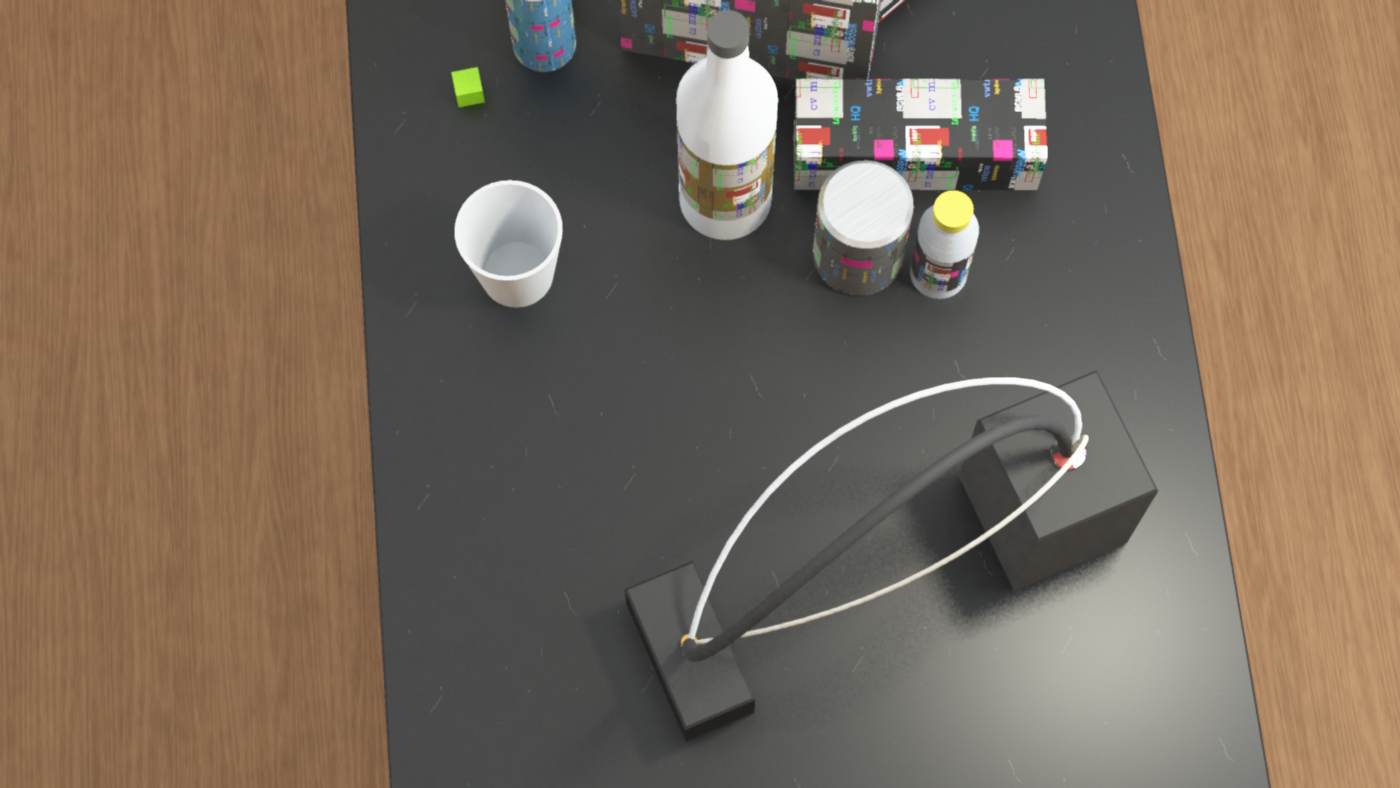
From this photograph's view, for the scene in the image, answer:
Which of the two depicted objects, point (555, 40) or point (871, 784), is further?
point (555, 40)

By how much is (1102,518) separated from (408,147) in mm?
660

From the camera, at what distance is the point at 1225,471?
2.648 metres

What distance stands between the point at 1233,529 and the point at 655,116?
35.48 inches

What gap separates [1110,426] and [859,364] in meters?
0.249

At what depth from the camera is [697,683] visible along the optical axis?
186.4cm

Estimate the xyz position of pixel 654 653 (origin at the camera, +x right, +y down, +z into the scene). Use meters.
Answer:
(-0.034, 0.196, 1.872)

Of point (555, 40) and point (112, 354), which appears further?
point (112, 354)

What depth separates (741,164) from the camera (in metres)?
1.896

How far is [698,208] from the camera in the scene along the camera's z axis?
6.533 feet

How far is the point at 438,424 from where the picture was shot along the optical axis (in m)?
1.985

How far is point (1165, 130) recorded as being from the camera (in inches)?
109.29

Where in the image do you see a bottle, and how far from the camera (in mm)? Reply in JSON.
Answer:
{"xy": [944, 246], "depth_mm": 1923}

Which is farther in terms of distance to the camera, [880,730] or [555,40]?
[555,40]

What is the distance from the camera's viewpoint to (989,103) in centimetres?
200.1

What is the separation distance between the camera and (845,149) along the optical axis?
198.8 centimetres

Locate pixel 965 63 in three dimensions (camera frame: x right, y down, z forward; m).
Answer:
(0.223, -0.278, 2.086)

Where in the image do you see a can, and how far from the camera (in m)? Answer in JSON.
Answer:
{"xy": [862, 227], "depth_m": 1.920}

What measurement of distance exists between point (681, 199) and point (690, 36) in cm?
13.7
